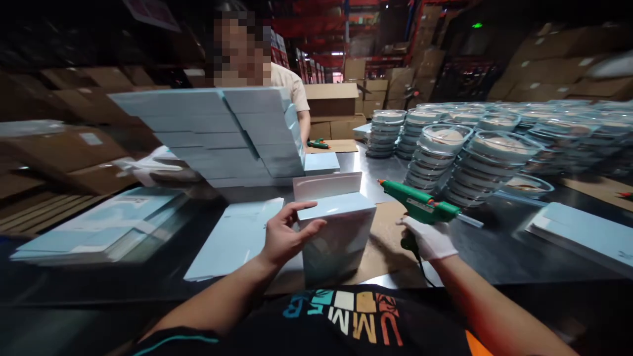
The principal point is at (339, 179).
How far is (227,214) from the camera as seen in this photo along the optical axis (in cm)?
56.5

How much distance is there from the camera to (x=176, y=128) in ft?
1.54

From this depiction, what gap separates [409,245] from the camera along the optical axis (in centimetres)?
32.9

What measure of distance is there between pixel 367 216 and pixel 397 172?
64.5 cm

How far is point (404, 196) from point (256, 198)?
78.1 centimetres

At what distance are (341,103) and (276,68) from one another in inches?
54.38

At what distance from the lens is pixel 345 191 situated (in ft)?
1.04

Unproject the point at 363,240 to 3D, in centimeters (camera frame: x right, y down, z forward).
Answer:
(4.8, 16.5, 31.8)

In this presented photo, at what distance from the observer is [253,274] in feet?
0.76

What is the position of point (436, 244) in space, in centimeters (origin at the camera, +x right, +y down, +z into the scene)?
(16.9, 15.0, 27.5)

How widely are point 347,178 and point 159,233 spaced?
0.71 meters

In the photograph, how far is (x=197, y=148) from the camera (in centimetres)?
52.2

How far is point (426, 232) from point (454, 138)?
1.220 ft

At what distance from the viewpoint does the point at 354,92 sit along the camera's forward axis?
181.4cm

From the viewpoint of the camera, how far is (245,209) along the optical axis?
57.5 cm

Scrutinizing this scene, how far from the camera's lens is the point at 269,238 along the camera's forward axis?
24.3 centimetres

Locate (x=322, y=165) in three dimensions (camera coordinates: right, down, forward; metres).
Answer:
(-0.070, -0.078, 0.645)

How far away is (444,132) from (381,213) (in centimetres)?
39.4
